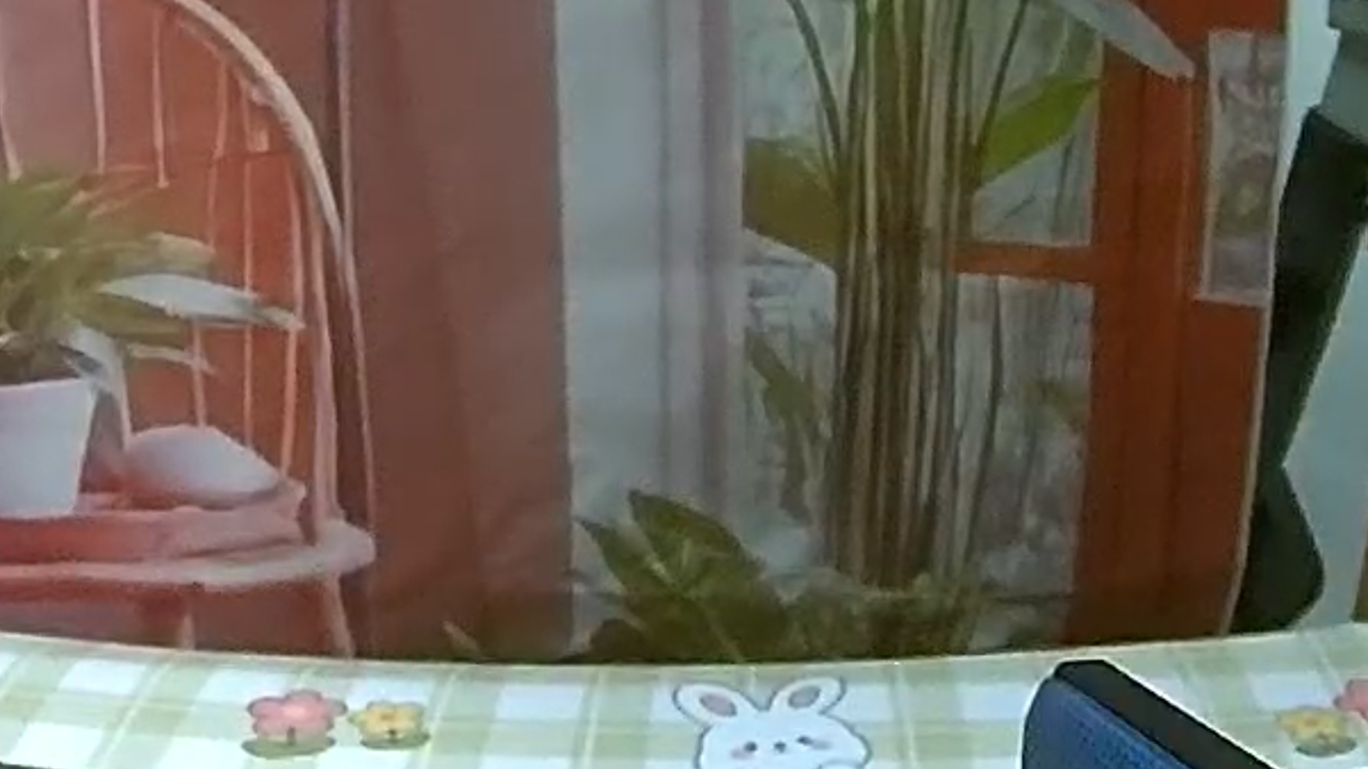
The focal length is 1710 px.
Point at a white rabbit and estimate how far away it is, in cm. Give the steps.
Pixel: (756, 738)
Edges: (699, 740), (854, 732)
Span in pixels = sqrt((854 - 699)**2 + (740 - 732)**2) = 155 px
True span ~ 6.6 cm
Distance from the camera = focal length * true span / span in pixels = 1710 * 6.6 / 155 = 72.8 cm
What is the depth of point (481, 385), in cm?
91.9
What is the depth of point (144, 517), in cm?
95.4
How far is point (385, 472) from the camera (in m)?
0.941
